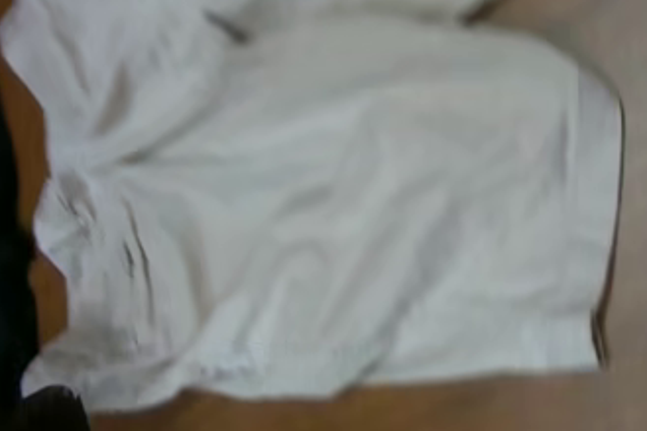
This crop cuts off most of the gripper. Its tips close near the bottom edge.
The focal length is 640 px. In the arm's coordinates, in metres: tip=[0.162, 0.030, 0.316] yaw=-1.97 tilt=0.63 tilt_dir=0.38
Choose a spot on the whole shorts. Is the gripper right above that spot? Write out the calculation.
Whole shorts: at (331, 191)
Spot straight below the gripper: (632, 249)
Error right in the picture ≈ -0.214 m
Error up in the picture ≈ 0.034 m
Picture right, in the arm's axes = (cos(yaw), sin(yaw)) = (cos(-1.97), sin(-1.97)) = (-0.389, -0.921)
Picture up, in the arm's axes = (-sin(yaw), cos(yaw)) = (0.921, -0.389)
Move = error right · picture right + error up · picture up = -0.214 · (-0.389, -0.921) + 0.034 · (0.921, -0.389) = (0.115, 0.184) m
Goal = tip + move = (0.162, 0.030) + (0.115, 0.184) = (0.277, 0.214) m
Length of the move = √(0.115² + 0.184²) = 0.217 m
Lined up (within 0.02 m)? 0.217 ≥ 0.02, so no
